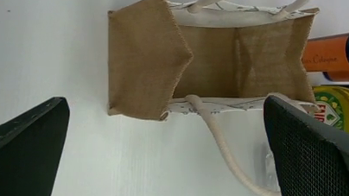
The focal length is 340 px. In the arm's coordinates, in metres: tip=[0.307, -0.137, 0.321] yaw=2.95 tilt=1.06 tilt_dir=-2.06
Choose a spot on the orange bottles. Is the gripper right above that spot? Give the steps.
Orange bottles: at (333, 51)
Spot straight below the gripper: (54, 102)
Error right in the picture ≈ 0.375 m
Error up in the picture ≈ 0.074 m
Picture right, in the arm's axes = (cos(yaw), sin(yaw)) = (cos(2.95), sin(2.95)) = (-0.982, 0.190)
Picture up, in the arm's axes = (-sin(yaw), cos(yaw)) = (-0.190, -0.982)
Move = error right * picture right + error up * picture up = 0.375 * (-0.982, 0.190) + 0.074 * (-0.190, -0.982) = (-0.382, -0.001) m
Goal = tip + move = (0.307, -0.137) + (-0.382, -0.001) = (-0.075, -0.138) m
Length of the move = sqrt((-0.382)^2 + (-0.001)^2) = 0.382 m
Lined up (within 0.02 m)? 0.382 >= 0.02, so no
